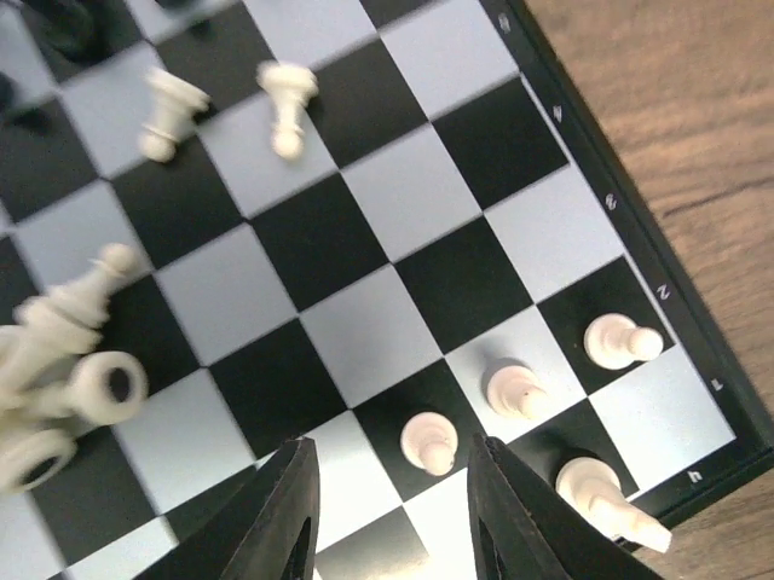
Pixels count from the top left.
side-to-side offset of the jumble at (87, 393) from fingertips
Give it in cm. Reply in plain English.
To be in line with the jumble at (87, 393), the fingertips should slide 7.9 centimeters left.
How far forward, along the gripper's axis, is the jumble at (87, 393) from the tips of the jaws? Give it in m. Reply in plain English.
To be level with the jumble at (87, 393), the gripper must still advance 0.027 meters.
